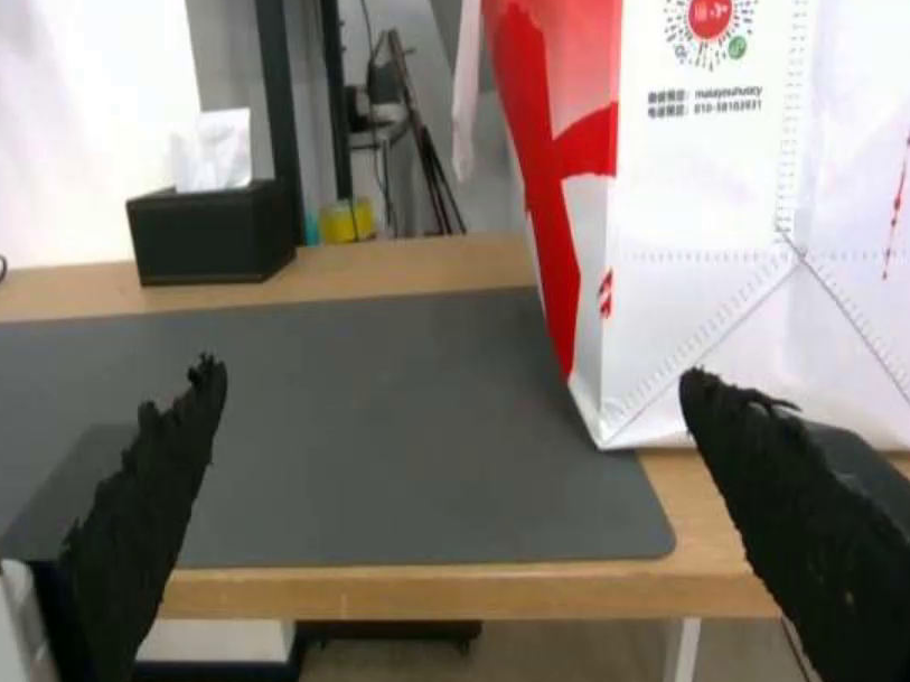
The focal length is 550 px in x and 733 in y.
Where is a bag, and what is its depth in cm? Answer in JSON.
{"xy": [729, 139], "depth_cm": 30.3}
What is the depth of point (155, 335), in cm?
63.0
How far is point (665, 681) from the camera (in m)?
1.099
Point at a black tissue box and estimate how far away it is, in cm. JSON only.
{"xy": [233, 234], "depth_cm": 75.4}
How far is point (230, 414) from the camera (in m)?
0.461
